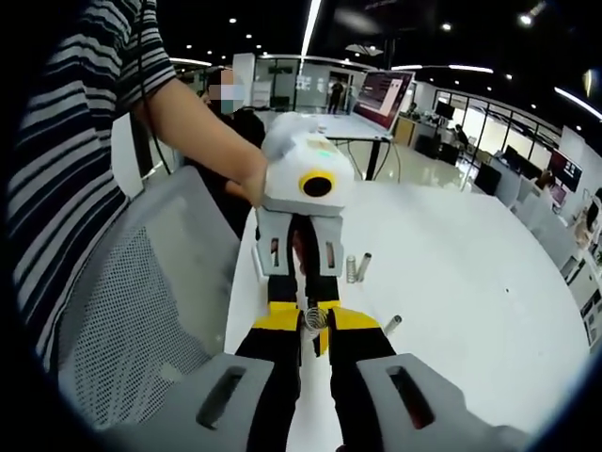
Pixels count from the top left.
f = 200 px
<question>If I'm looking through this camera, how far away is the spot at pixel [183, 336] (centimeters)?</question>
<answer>About 18.2 cm from the camera.</answer>
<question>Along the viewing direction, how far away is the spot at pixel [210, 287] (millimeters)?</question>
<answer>Somewhere near 259 mm.</answer>
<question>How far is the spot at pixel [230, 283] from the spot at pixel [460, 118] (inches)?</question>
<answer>About 249.3 in, straight-line.</answer>
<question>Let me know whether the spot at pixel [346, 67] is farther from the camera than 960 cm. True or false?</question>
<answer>false</answer>
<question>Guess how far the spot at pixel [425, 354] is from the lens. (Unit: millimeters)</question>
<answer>Roughly 205 mm from the viewpoint.</answer>
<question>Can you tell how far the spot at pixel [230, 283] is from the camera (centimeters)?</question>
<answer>I'd say 30.4 cm.</answer>
